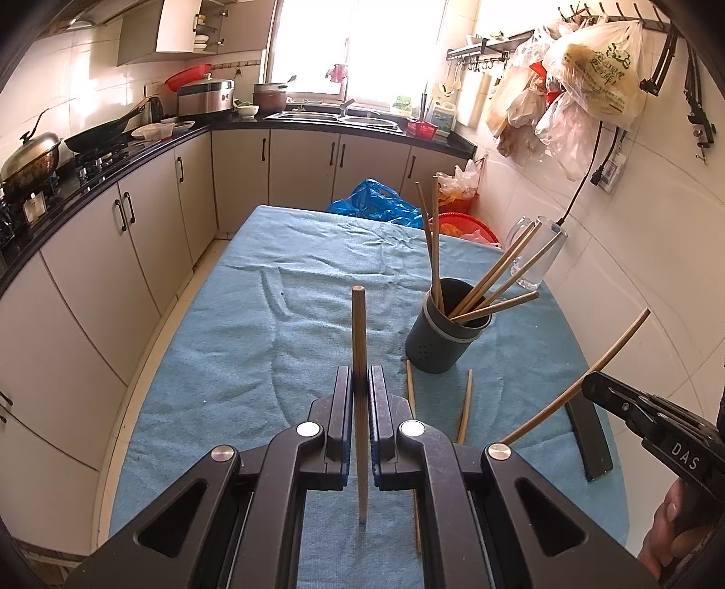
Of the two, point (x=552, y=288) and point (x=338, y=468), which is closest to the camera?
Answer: Point (x=338, y=468).
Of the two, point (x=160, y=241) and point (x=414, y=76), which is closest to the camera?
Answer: Point (x=160, y=241).
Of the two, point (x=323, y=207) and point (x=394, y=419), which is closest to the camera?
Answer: Point (x=394, y=419).
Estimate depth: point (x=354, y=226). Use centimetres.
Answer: ~58.0 cm.
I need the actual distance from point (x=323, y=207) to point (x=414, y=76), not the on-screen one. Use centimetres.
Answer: ~116.6 cm.
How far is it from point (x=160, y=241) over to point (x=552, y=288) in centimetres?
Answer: ~151.1 cm.
